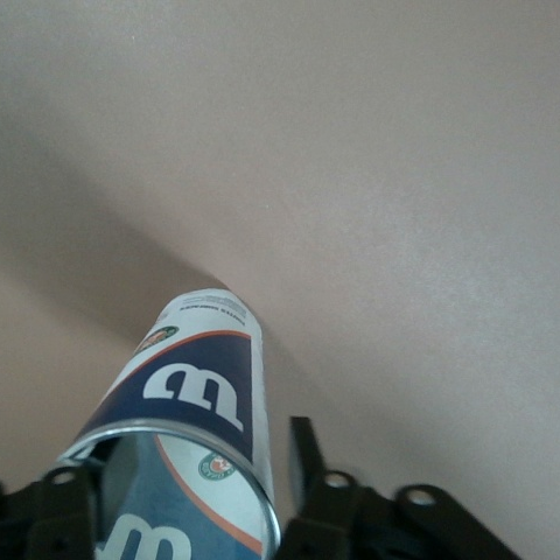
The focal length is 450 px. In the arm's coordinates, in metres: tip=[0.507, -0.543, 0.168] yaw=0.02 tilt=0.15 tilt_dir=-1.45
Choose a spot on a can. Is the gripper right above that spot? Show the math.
Can: pixel (186, 484)
Spot straight below the gripper: (212, 444)
Gap right in the image ≈ -0.011 m
Gap up in the image ≈ -0.015 m
Image right, in the arm's axes = (cos(yaw), sin(yaw)) = (cos(0.02), sin(0.02)) = (1.000, 0.020)
Image up, in the arm's axes = (-sin(yaw), cos(yaw)) = (-0.020, 1.000)
Move = gap right × image right + gap up × image up = -0.011 × (1.000, 0.020) + (-0.015) × (-0.020, 1.000) = (-0.011, -0.015) m
Goal = tip + move = (0.507, -0.543) + (-0.011, -0.015) = (0.496, -0.558) m
Distance to move = √((-0.011)² + (-0.015)²) = 0.019 m
Lined up (within 0.02 m)? 0.019 < 0.02, so yes
